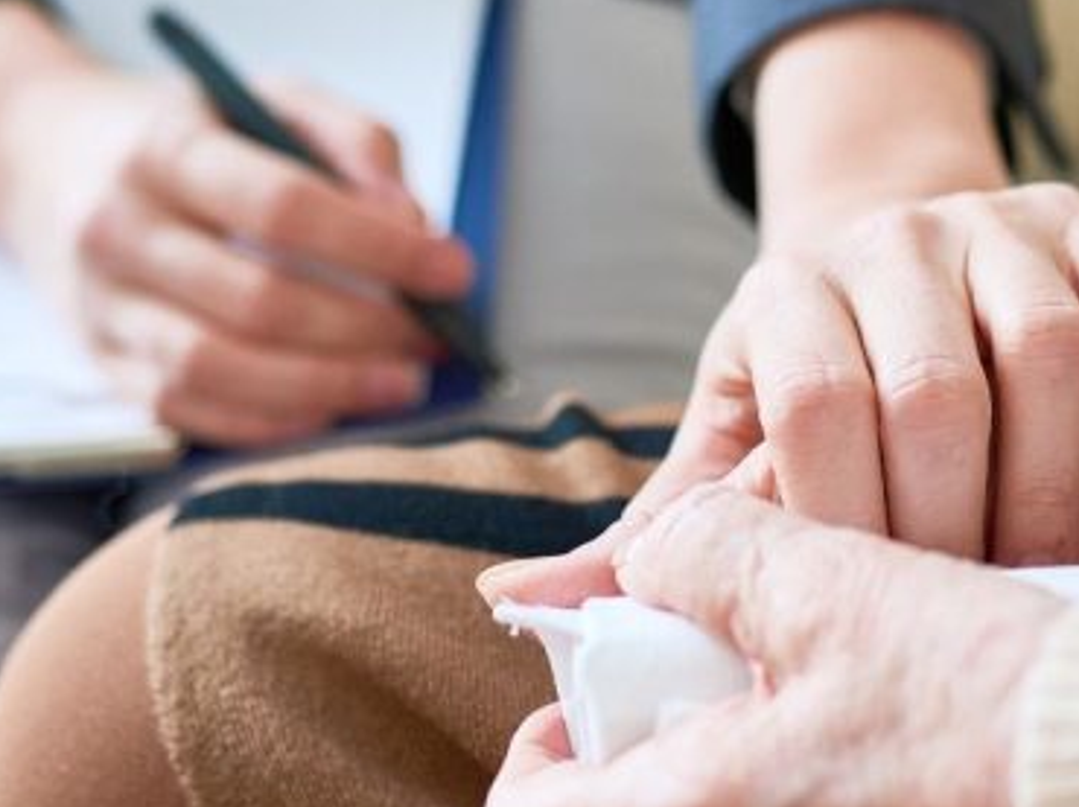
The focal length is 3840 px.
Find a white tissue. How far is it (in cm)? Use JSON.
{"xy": [704, 671], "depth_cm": 66.2}
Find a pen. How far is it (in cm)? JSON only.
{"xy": [310, 158], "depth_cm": 97.3}
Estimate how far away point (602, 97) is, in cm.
110.0
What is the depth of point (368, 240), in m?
0.94
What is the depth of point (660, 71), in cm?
113.3
